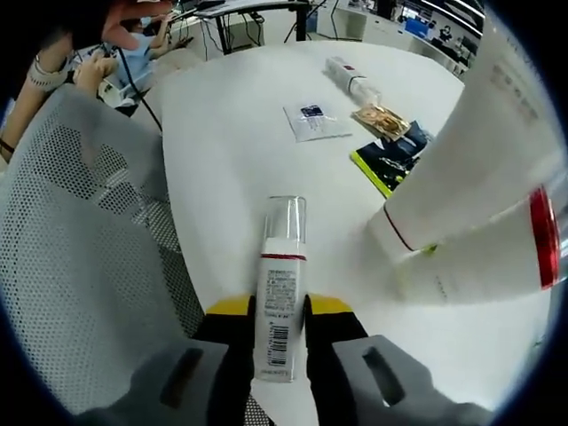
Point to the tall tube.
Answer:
(479, 152)

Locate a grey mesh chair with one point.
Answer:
(80, 266)

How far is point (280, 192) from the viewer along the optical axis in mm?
156

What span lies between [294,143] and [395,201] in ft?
0.374

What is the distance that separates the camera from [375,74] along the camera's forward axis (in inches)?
9.89

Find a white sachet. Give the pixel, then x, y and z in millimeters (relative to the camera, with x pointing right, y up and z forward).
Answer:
(312, 119), at (35, 105, 189)

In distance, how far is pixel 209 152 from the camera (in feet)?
0.582

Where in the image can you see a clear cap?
(286, 218)

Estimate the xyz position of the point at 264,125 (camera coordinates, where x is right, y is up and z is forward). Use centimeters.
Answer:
(-1.9, 9.5, 18.9)

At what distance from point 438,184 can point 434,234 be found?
0.031 metres

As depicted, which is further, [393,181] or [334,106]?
[334,106]

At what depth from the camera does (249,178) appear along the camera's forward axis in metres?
0.162

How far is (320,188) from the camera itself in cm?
15.7

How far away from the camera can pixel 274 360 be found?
8.2 cm

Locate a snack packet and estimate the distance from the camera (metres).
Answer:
[382, 119], 0.188 metres

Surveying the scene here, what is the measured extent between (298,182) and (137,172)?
18.3cm

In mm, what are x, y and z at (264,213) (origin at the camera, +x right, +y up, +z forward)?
(-13, 0, 149)

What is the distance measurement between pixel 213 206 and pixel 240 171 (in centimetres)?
4.0

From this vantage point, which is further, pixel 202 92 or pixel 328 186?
pixel 202 92

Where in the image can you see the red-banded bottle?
(498, 258)

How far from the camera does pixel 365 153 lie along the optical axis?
169 millimetres

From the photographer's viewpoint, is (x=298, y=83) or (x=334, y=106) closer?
(x=334, y=106)

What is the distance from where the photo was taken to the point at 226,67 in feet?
0.865
